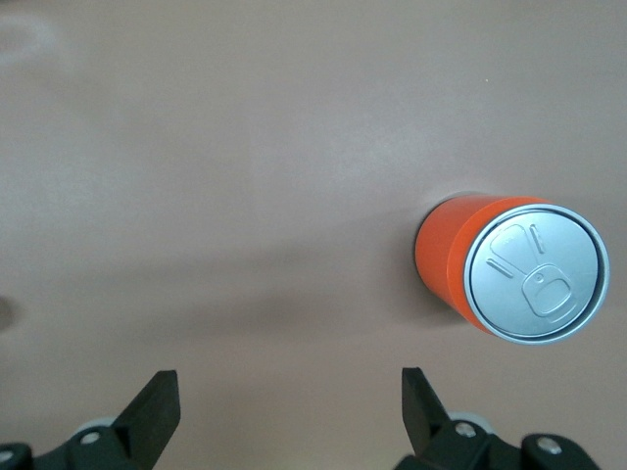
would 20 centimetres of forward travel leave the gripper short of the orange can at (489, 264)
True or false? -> True.
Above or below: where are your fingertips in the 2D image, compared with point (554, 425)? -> Above.
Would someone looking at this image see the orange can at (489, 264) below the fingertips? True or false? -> False.
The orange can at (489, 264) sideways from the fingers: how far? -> Right: 0.212 metres.
